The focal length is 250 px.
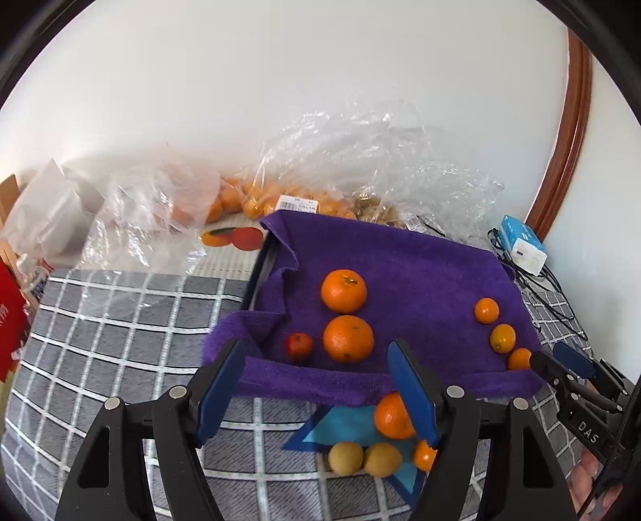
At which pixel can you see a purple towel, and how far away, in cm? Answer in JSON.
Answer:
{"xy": [420, 273], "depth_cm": 29.9}

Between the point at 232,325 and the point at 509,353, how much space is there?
29.8 centimetres

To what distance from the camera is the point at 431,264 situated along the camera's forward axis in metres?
0.314

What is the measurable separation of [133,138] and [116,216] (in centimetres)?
22.4

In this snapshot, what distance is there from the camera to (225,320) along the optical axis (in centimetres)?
16.7

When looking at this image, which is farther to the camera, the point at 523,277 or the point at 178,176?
the point at 523,277

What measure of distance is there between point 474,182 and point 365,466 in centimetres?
41.1

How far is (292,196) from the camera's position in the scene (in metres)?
0.337

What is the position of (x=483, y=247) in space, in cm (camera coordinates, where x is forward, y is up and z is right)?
(38.3, 5.8, 31.1)

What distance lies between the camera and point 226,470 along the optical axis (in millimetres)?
120

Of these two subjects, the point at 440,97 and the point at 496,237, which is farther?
the point at 496,237

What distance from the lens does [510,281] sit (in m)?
0.268

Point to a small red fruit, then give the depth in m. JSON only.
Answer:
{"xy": [298, 345], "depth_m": 0.184}

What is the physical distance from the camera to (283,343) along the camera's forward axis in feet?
0.656

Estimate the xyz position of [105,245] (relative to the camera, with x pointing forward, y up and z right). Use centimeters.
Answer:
(20.8, 3.8, -24.6)

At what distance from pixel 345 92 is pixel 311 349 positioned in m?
0.378

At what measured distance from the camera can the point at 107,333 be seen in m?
0.170

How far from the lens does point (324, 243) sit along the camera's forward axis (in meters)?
0.299

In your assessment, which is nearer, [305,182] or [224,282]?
[224,282]
